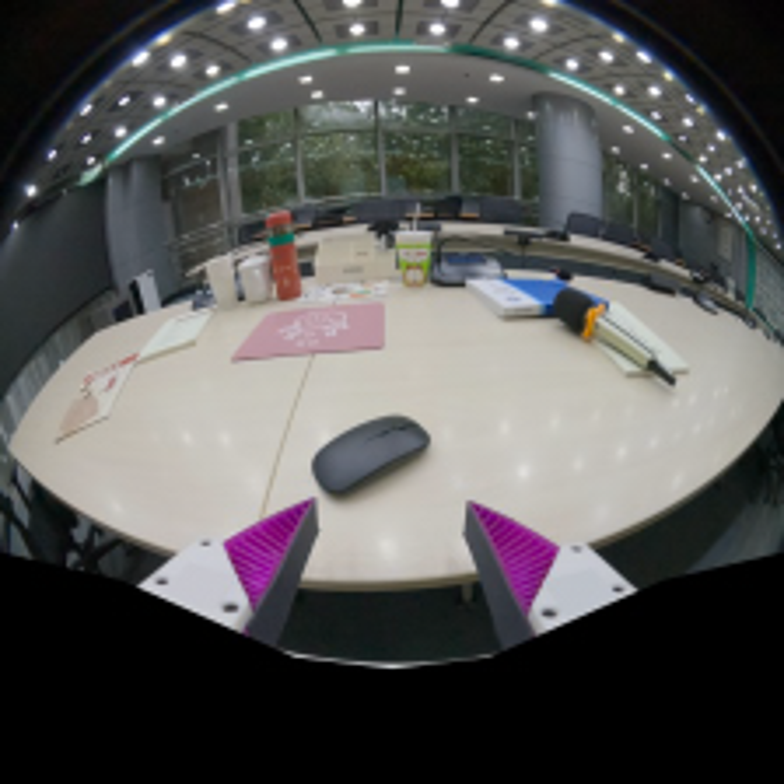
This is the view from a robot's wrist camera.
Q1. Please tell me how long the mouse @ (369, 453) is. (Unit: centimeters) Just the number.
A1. 10.6

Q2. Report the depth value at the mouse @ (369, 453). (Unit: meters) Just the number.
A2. 0.258

